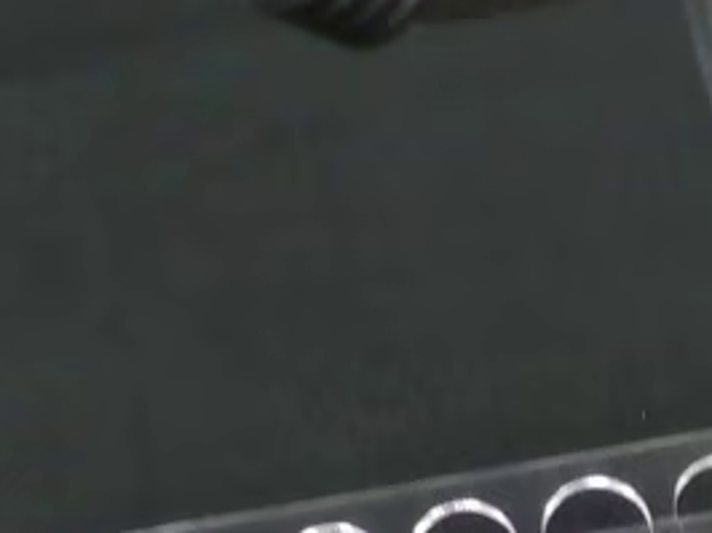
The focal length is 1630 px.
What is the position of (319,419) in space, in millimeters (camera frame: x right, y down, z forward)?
(-9, 37, 390)

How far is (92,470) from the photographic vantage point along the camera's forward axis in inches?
15.31

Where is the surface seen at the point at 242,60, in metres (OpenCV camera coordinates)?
(-0.031, -0.057, 0.458)

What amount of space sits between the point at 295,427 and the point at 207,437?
0.069 feet

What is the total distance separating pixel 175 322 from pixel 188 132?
0.062 metres

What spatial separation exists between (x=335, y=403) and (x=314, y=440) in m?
0.011

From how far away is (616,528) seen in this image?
1.162 feet

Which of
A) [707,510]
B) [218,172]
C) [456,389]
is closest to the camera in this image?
[707,510]

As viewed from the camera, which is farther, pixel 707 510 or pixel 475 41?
pixel 475 41

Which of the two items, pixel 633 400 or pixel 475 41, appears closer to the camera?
pixel 633 400

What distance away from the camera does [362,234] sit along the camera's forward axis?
420mm

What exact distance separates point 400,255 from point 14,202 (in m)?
0.105

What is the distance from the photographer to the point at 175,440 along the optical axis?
0.391 meters

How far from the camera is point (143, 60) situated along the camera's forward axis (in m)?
0.462

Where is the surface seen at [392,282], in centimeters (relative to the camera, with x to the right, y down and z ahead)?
(0.9, 0.4, 41.0)

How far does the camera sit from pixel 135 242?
1.397 ft

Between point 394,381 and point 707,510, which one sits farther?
point 394,381

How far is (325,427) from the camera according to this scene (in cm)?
38.8

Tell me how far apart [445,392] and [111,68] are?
5.62 inches

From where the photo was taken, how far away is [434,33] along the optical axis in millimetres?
456

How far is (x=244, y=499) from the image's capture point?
0.380 m

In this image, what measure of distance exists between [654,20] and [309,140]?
10.1 cm

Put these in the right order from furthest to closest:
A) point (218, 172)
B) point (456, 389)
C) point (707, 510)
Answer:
1. point (218, 172)
2. point (456, 389)
3. point (707, 510)
